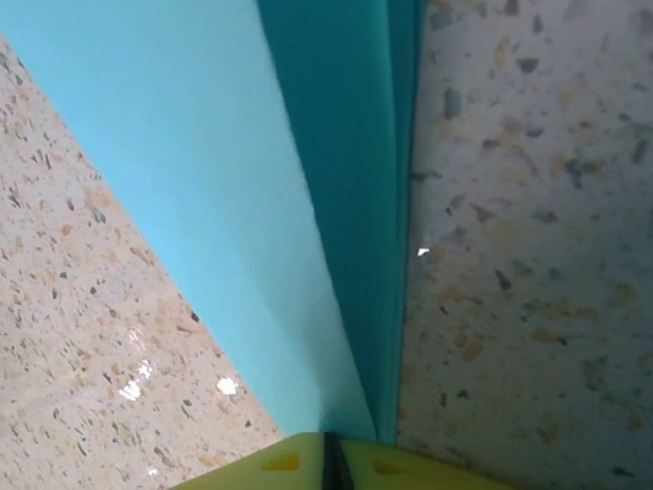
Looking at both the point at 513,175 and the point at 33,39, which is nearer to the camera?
the point at 513,175

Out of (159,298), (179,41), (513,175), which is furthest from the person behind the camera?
(159,298)

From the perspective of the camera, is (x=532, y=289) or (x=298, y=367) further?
(x=298, y=367)

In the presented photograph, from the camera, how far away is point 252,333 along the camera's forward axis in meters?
0.093

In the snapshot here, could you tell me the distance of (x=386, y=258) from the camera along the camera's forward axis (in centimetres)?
7.2

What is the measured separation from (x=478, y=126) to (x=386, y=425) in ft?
0.150

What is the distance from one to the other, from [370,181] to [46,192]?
77 millimetres

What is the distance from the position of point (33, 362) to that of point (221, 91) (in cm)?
10.5

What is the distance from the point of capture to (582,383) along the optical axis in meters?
0.064

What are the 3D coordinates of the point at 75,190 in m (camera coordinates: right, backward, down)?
(-0.048, -0.109, -0.011)

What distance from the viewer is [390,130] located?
6.6 centimetres

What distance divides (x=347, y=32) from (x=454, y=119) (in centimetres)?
1.6

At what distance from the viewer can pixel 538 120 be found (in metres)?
0.057

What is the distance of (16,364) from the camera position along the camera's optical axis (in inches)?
6.06

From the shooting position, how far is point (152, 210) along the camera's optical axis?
0.097 m

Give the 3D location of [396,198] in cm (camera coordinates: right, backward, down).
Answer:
(0.9, -6.9, -0.6)

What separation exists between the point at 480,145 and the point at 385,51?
0.58 inches

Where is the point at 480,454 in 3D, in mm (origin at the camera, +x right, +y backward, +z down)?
(21, -76, 28)

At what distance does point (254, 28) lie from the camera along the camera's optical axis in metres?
0.072

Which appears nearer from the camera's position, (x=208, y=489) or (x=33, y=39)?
(x=208, y=489)

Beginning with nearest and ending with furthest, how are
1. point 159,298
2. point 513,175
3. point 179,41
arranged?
1. point 513,175
2. point 179,41
3. point 159,298

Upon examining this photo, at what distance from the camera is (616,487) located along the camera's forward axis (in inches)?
2.61

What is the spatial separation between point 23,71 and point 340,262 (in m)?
0.073
